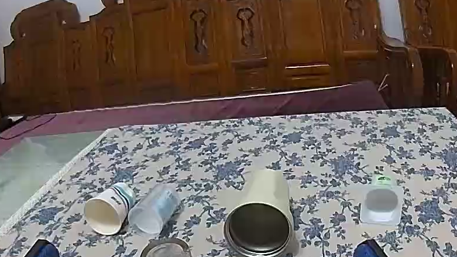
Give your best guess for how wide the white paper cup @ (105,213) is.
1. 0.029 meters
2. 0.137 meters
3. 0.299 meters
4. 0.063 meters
4
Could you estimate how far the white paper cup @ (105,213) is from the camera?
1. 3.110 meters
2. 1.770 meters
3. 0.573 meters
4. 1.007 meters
3
